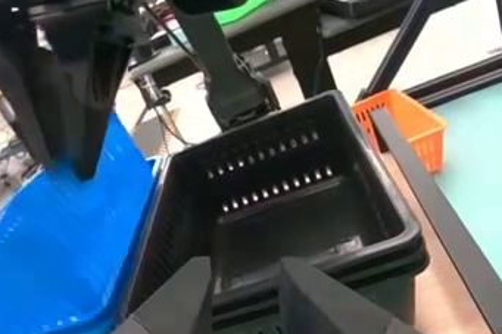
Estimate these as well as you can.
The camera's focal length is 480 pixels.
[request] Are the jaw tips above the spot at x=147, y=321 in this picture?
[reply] Yes.
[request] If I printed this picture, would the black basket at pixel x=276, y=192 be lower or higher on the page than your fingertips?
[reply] In the picture, the black basket at pixel x=276, y=192 appears higher than the fingertips.
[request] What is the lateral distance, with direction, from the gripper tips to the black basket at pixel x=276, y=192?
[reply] My estimate is 3.9 centimeters right.
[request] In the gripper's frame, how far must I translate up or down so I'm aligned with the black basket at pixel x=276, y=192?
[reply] You'd move 5.4 centimeters down.
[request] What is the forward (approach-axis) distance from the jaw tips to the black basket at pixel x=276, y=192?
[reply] Something like 21.0 centimeters.
